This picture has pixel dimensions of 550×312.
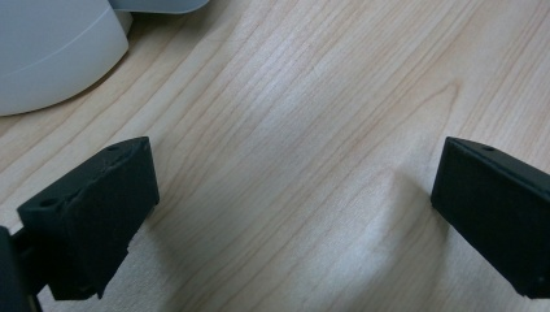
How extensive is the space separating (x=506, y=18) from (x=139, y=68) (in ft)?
0.541

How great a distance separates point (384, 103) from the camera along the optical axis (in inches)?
4.35

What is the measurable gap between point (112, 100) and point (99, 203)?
0.063m

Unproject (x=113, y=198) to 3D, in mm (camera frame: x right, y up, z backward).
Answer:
(-37, -10, -65)

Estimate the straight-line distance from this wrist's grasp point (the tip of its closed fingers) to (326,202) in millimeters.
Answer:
20

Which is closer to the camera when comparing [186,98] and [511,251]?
[511,251]

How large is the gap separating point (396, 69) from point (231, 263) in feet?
0.325

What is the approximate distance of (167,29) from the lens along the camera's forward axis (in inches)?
4.78

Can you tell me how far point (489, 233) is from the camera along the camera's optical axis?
0.069m

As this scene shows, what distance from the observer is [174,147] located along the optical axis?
0.102 metres

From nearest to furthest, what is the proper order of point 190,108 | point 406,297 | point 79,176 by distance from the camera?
point 79,176 → point 406,297 → point 190,108

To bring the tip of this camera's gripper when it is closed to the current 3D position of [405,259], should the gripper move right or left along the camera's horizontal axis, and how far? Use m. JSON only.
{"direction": "right", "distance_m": 0.031}

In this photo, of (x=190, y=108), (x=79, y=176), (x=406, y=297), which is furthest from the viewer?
(x=190, y=108)

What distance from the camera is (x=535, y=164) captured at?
101 millimetres

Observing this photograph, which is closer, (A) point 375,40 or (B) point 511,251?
(B) point 511,251

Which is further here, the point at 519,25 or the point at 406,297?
the point at 519,25

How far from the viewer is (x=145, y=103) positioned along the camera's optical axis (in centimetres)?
10.8

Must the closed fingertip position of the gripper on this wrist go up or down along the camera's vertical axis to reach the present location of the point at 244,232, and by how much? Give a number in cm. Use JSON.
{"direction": "down", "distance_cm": 1.8}

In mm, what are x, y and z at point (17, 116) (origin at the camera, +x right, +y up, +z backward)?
(-96, 15, -105)

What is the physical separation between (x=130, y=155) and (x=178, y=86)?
0.047 metres

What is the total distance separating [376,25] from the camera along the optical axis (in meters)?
0.125

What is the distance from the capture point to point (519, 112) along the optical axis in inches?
4.33

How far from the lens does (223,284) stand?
8.6 cm

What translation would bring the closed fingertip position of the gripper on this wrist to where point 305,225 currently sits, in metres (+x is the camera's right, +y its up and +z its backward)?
(0.000, -0.016, 0.020)

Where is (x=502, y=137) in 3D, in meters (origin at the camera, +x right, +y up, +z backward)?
(0.087, 0.007, -0.106)

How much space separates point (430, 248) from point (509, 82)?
80mm

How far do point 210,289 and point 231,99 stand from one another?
0.067 m
